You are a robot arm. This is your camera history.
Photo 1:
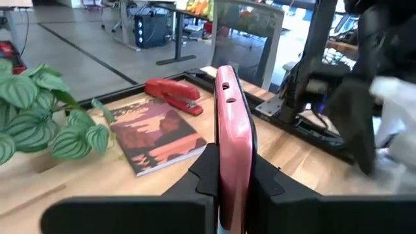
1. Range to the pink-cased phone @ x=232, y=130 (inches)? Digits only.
3
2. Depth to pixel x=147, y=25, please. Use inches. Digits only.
136
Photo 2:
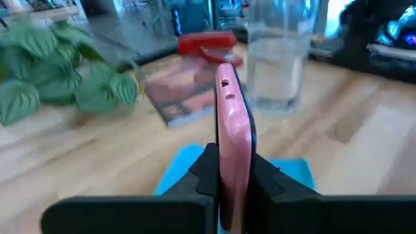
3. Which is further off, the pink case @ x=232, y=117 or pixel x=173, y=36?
pixel x=173, y=36
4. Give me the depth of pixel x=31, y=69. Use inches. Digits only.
12
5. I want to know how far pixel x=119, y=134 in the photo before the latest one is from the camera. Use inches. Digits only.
17
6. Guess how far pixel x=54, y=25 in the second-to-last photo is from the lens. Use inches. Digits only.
153
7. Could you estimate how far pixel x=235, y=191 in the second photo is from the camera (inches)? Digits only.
3
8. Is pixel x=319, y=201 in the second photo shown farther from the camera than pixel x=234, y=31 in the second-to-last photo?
No.
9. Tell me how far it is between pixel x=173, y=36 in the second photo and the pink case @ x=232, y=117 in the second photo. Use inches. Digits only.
155
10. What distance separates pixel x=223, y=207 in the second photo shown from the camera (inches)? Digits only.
3
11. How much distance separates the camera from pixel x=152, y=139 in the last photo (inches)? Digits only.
12
